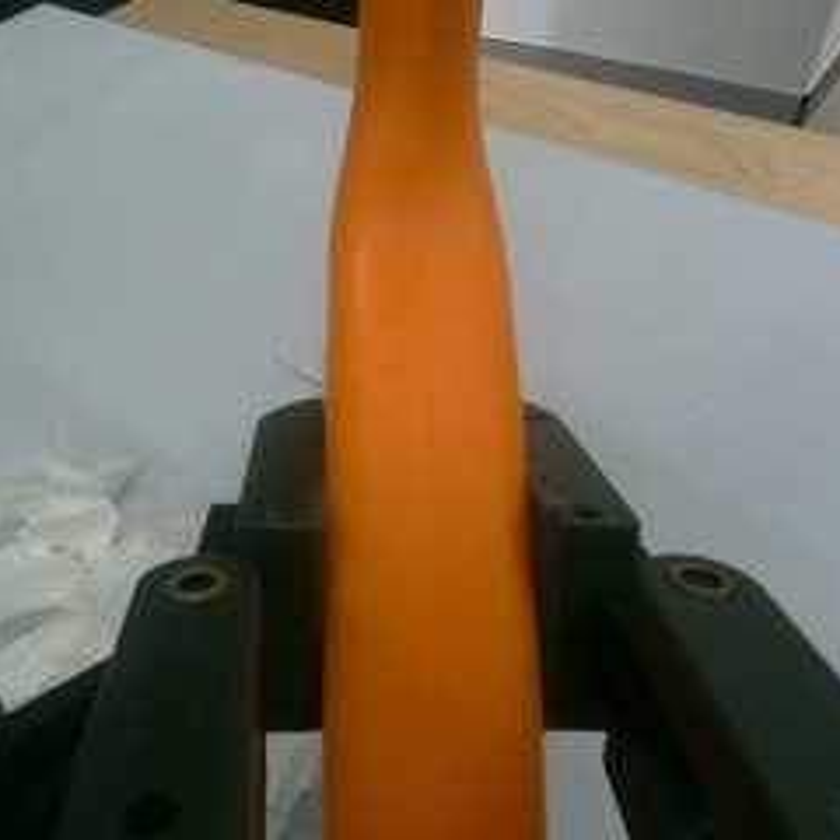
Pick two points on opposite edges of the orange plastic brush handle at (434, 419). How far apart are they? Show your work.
Real size ≈ 2.2 cm
Endpoints: (331, 423), (520, 417)
Apparent size = √((520 − 331)² + (423 − 417)²) = 189 px
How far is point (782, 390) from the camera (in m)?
0.221
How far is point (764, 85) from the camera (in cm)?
147.4
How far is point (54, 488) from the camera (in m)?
0.206
